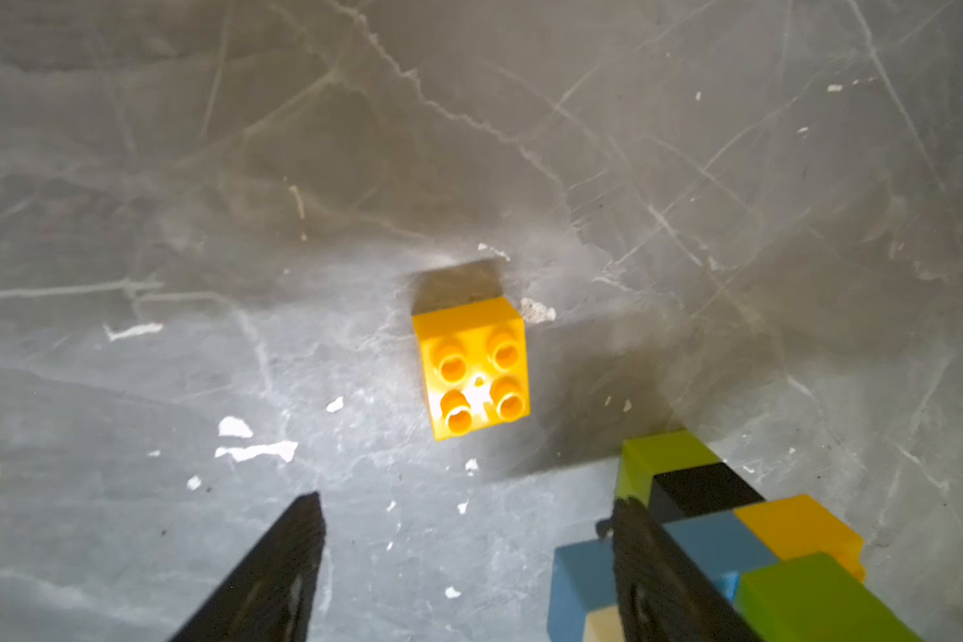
Is the gripper currently to the right of the lime green brick located at column 665, row 452, so that it must move left?
(A) Yes
(B) No
B
Along the approach vector, what's the offset from the TCP to the yellow lego brick located at column 471, row 339?
(A) 4.4 cm
(B) 2.2 cm
A
What would it take, sideways and vertically, for the arm to point at the yellow lego brick located at column 471, row 339?
0.4 cm to the right, then 1.4 cm up
wrist camera vertical offset from the gripper axis to the blue brick located at column 714, row 538
(A) 4.1 cm down
(B) 4.1 cm up
A
Would you need to slide right to line up with the blue brick located at column 714, row 538?
(A) Yes
(B) No
A
